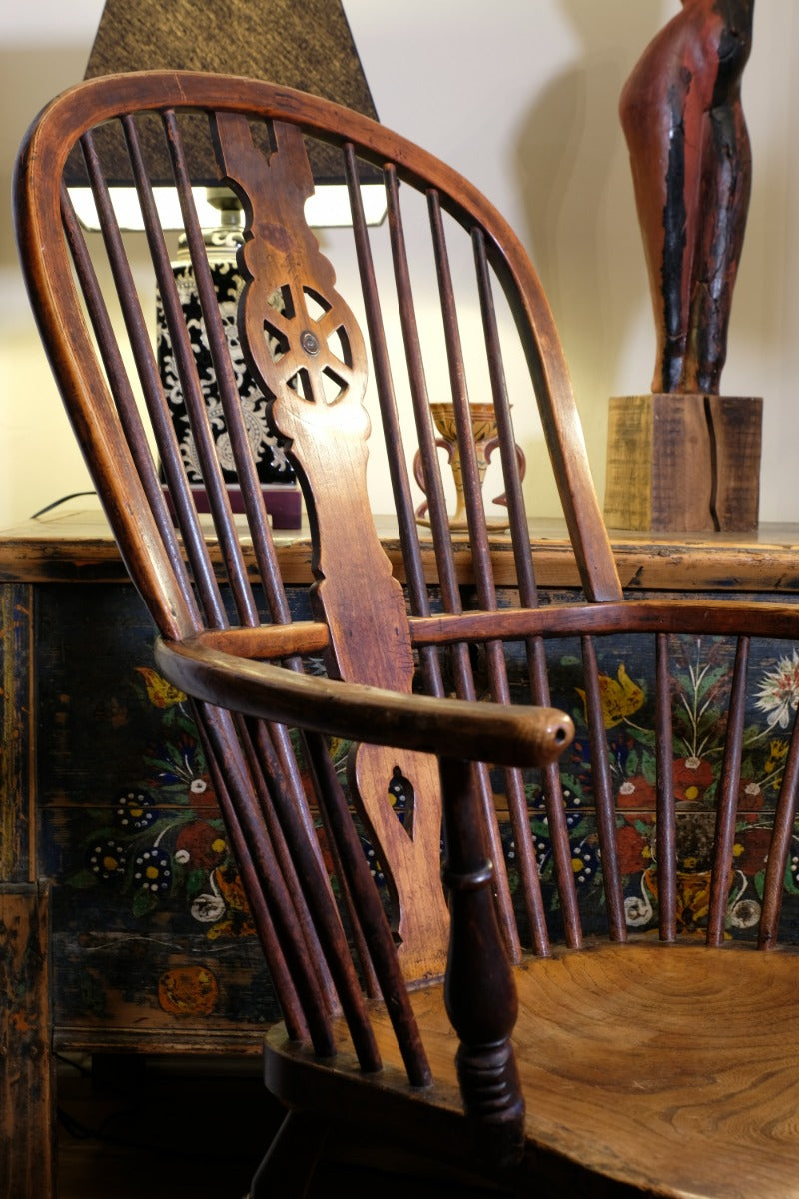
What's the camera's distance to the wooden block base seen at x=683, y=462? 1.82 meters or so.
Kindly provide the distance between the wooden block base seen at x=683, y=462 and the curved wooden armrest seen at x=365, y=709. Looks like 0.85 meters.
Which of these two is further from the camera: pixel x=595, y=311, the wheel-carved splat seen at x=335, y=492? Pixel x=595, y=311 lies farther out.
